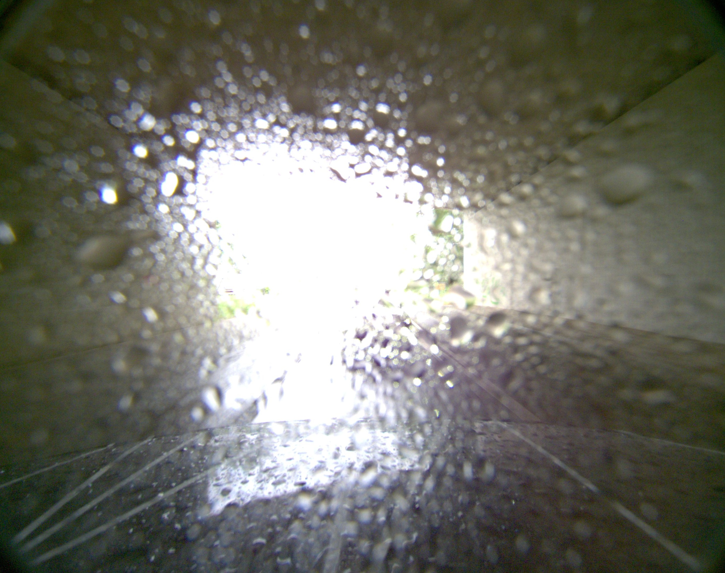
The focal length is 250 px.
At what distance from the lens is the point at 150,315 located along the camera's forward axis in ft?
24.7

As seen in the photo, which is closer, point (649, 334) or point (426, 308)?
point (649, 334)

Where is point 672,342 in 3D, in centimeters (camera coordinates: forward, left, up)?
(634, -769, -132)

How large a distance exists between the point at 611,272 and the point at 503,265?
645 centimetres

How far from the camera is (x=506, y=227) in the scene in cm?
1383

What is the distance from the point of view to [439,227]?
102 feet

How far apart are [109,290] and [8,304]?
5.91 ft

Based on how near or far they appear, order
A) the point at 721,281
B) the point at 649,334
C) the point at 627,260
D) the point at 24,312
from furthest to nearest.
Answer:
the point at 627,260 → the point at 649,334 → the point at 721,281 → the point at 24,312

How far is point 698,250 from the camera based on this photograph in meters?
5.80

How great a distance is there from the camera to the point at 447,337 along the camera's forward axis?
8.08m

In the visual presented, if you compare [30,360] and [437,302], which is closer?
[30,360]

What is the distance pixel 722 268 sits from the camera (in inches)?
213

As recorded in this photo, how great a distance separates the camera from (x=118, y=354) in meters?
6.07

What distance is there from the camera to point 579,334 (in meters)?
7.59

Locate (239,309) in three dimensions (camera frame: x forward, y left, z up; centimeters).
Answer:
(1451, 709, -117)

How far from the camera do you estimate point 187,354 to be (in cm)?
613

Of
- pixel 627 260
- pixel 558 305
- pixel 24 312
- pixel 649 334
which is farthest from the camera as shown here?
pixel 558 305

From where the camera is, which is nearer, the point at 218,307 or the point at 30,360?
the point at 30,360

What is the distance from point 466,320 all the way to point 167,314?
11604mm

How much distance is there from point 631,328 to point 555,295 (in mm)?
3069

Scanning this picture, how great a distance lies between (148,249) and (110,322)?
2.26 metres

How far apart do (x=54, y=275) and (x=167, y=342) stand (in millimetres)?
2840

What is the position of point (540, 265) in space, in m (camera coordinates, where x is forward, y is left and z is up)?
(11.16, -7.74, 1.03)
